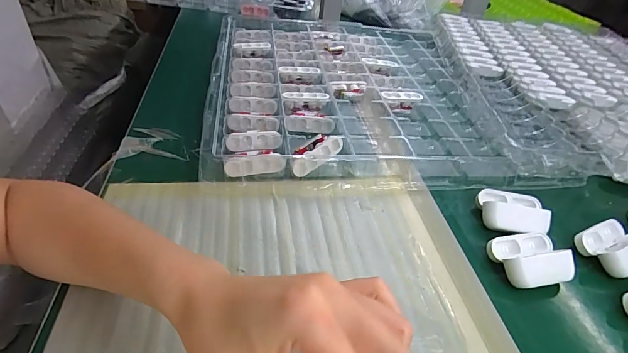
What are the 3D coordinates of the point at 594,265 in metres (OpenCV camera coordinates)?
(0.272, 0.086, 0.358)

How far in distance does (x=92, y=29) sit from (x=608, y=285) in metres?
1.58

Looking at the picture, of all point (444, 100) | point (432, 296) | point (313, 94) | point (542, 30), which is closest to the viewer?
point (432, 296)

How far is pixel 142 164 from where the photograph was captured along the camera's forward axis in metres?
0.40

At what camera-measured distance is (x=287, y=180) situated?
1.321 ft

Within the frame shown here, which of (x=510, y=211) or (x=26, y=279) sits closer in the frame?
(x=510, y=211)

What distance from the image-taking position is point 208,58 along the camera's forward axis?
34.53 inches

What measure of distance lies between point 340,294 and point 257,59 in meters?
0.51

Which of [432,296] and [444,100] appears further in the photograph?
[444,100]

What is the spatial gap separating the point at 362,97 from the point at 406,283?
1.049 feet

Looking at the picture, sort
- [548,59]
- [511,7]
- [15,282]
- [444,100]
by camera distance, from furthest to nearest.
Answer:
1. [511,7]
2. [15,282]
3. [548,59]
4. [444,100]

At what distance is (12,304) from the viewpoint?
3.057ft

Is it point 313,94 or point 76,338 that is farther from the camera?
point 313,94

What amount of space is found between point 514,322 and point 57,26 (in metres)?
1.58

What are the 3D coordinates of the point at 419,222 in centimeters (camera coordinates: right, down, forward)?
(10.6, 4.6, 37.4)

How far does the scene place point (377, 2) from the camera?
864 millimetres

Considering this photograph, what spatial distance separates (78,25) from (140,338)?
1.40 meters

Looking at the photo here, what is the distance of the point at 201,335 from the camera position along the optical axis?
0.548ft

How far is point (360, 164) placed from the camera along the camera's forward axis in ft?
1.41

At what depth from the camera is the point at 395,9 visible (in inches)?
33.43

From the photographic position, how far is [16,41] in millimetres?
1128

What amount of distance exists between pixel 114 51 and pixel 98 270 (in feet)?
4.72

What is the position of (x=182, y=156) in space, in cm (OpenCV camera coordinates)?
(-14.8, -2.2, 41.5)
